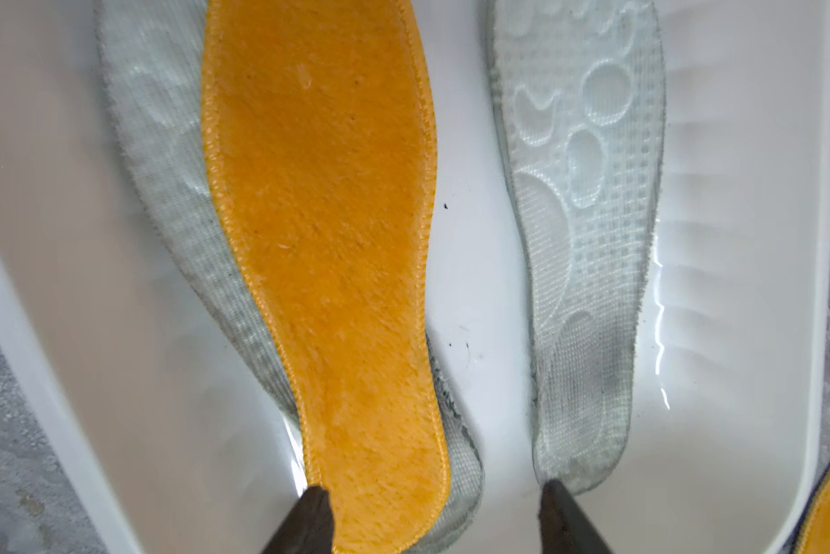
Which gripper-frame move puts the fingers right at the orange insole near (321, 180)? Left: 39 mm; up: 37 mm; forward: 82 mm.
